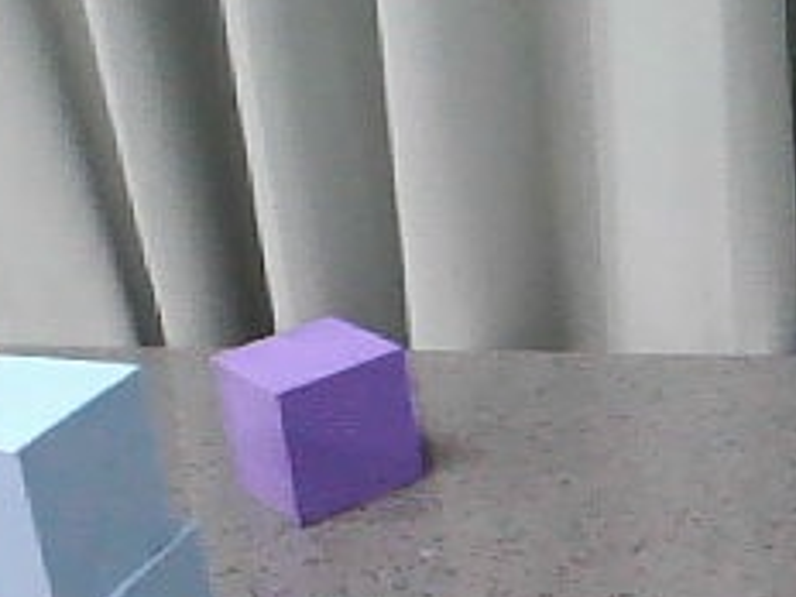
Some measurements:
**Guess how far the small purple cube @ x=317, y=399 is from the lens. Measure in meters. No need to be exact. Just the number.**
0.66

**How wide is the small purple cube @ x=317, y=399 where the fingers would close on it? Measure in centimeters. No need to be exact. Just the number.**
8

